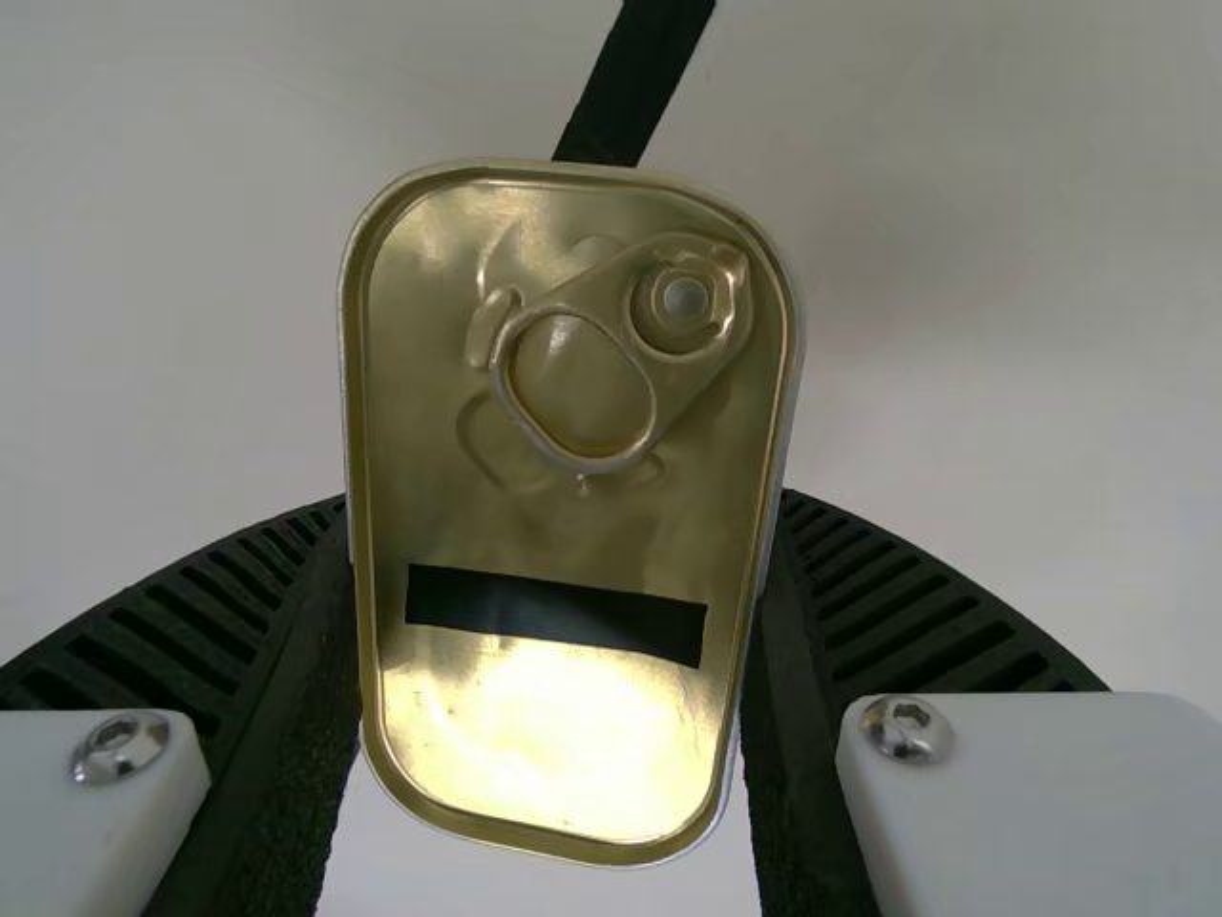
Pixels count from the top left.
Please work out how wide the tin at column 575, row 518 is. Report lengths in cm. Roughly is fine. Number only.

5

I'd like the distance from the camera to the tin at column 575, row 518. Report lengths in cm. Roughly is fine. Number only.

9

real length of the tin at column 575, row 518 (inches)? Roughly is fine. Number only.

4

